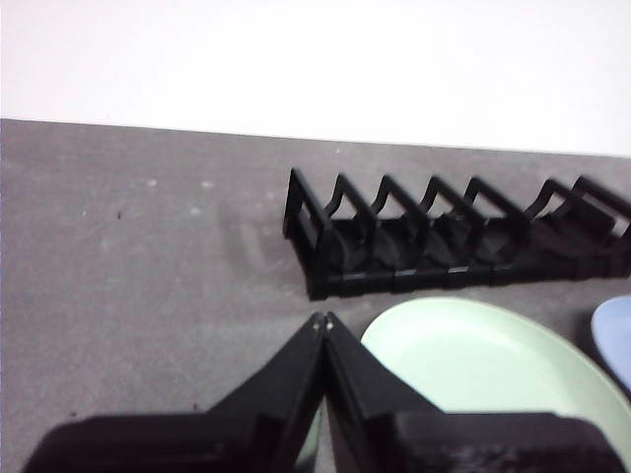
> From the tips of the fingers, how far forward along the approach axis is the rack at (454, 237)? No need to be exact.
35 cm.
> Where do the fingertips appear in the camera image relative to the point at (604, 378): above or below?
Above.
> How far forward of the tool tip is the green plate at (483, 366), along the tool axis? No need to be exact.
19 cm.
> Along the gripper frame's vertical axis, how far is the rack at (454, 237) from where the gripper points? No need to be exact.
Down by 10 cm.
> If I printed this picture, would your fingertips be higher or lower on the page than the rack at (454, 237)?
Lower.
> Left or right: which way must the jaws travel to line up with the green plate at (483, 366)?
Right.
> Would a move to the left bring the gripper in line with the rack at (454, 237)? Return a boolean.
False
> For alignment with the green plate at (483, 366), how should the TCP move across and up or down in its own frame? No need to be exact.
Right by 13 cm, down by 15 cm.
